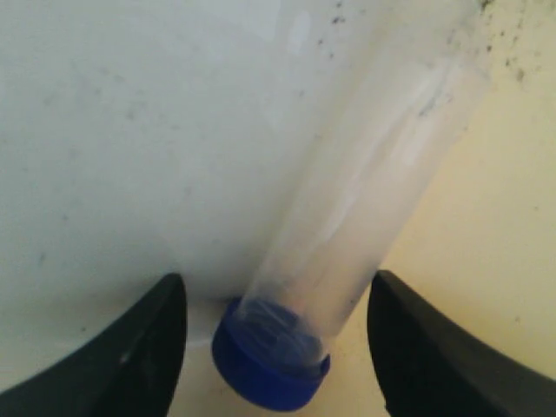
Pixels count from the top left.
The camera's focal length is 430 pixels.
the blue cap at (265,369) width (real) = 31 mm.
